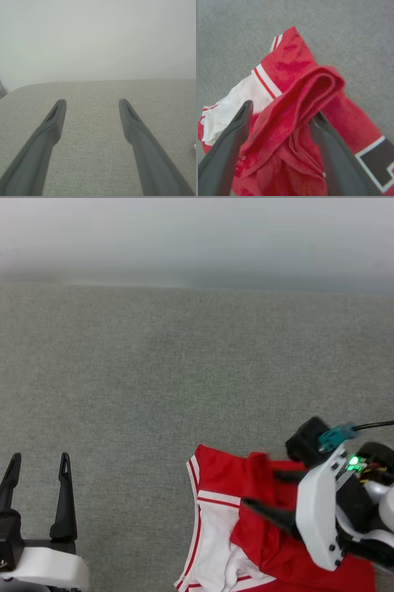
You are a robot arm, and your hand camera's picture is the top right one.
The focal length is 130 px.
Based on this photo, what's the distance between the spot at (384, 120) and the spot at (387, 135), in mm?
=> 15 mm
Based on this photo, what's the distance between the spot at (271, 82) and the spot at (247, 186), in mm?
=> 112 mm
Based on this photo, what's the distance between the spot at (208, 174) and the spot at (264, 19), in mm?
=> 215 mm
As seen in the photo, which lies farther from the camera: the spot at (384, 120) or the spot at (264, 19)?
=> The spot at (264, 19)
The spot at (367, 26) farther than the spot at (271, 82) by, in mm?
=> 27 mm
How far away does the spot at (208, 174) sit from the point where this was shot, in mm?
=> 52 mm
The spot at (247, 186) — depth, in mm?
=> 126 mm
